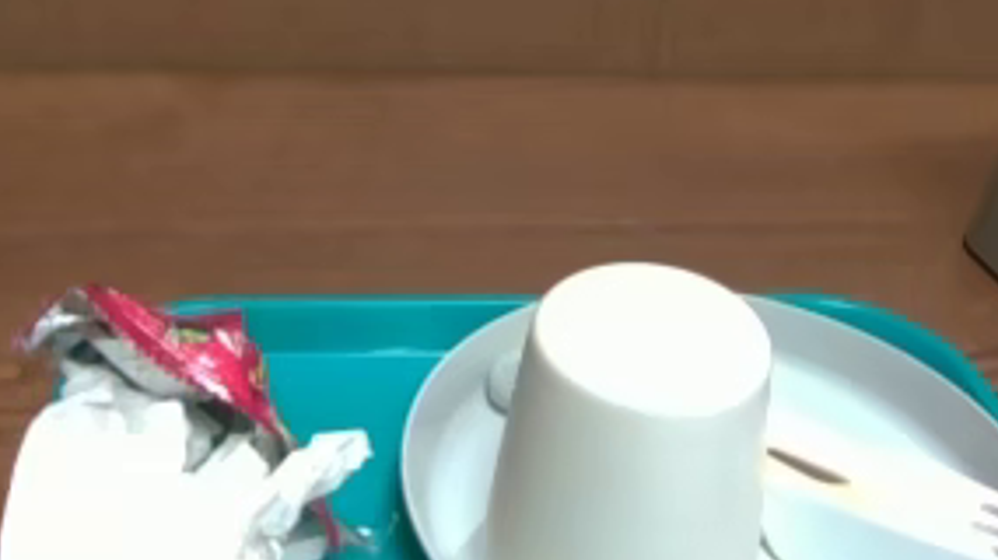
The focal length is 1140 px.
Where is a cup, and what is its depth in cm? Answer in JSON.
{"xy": [625, 484], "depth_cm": 25.5}
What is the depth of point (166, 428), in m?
0.268
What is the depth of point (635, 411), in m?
0.247
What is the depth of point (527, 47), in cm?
62.5
